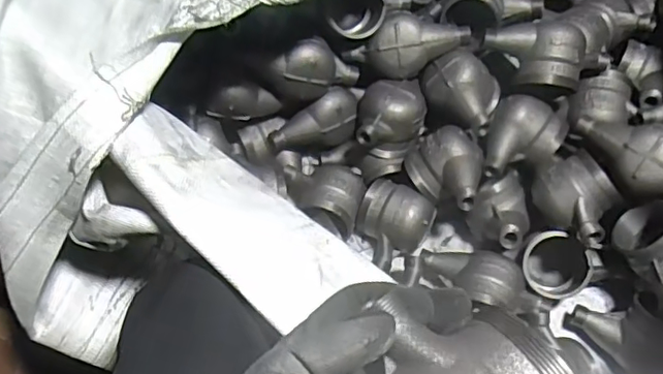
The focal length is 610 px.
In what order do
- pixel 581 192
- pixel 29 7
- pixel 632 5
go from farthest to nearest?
1. pixel 632 5
2. pixel 581 192
3. pixel 29 7

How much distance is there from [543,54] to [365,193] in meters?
0.27

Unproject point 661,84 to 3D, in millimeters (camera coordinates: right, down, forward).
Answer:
(412, -128, 758)

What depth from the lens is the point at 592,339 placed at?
71.0 centimetres

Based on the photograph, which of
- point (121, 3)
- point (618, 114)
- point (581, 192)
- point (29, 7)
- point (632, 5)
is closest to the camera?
point (29, 7)

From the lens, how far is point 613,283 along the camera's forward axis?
0.75 metres

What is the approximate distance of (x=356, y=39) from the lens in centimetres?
73.1

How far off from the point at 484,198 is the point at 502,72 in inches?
6.82

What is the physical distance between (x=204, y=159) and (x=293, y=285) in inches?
5.72

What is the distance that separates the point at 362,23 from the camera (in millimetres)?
759

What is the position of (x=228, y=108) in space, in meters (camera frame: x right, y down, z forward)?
(-0.123, -0.093, 0.724)

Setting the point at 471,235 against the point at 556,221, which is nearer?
the point at 556,221

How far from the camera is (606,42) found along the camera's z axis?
0.78 metres

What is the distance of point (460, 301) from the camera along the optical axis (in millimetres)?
305

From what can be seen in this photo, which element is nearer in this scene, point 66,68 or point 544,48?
point 66,68

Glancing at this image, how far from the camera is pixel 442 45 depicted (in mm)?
738

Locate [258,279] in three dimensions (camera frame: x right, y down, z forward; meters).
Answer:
(-0.053, 0.068, 0.445)

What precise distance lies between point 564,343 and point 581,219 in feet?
0.45

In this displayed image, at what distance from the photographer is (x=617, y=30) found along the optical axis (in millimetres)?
795

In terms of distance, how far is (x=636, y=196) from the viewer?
2.217 ft

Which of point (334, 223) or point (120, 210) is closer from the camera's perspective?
point (120, 210)

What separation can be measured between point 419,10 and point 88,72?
18.53 inches

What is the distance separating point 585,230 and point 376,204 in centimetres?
23.8
